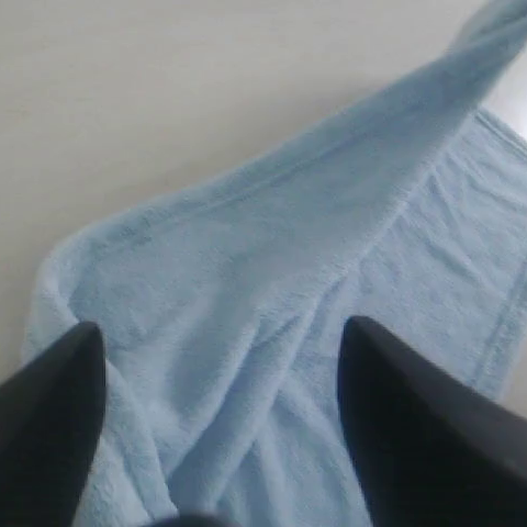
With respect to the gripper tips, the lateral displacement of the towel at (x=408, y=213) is 14.2cm to the right.
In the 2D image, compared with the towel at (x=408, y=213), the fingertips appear lower.
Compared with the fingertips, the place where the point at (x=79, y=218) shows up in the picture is higher.
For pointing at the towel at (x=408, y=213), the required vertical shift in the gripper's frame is down.
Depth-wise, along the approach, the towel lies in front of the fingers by 30.0cm.
